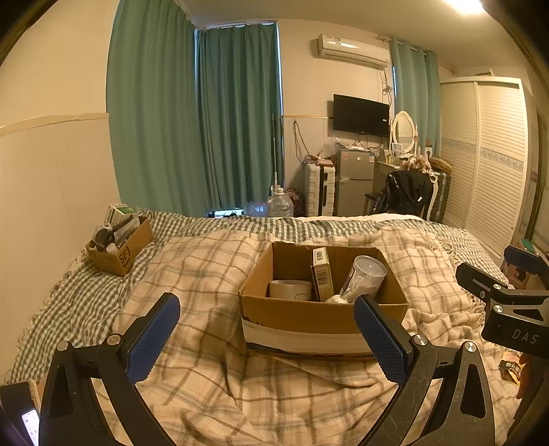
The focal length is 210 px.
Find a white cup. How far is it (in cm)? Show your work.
Position in the image: (290, 289)
Edge pixels: (268, 289), (311, 291)
Span in pixels = √((311 - 268)² + (291 - 289)²) = 43 px
True span ≈ 7.6 cm
Depth = focal length · true span / span in pixels = 210 · 7.6 / 43 = 37.1 cm
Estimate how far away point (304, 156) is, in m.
2.27
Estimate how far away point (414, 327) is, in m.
0.29
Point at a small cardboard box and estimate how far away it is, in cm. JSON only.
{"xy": [118, 249], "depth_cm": 50.5}
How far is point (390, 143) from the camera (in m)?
2.02
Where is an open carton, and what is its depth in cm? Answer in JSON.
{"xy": [323, 312], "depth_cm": 22.6}
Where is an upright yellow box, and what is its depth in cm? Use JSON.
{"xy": [322, 274], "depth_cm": 32.9}
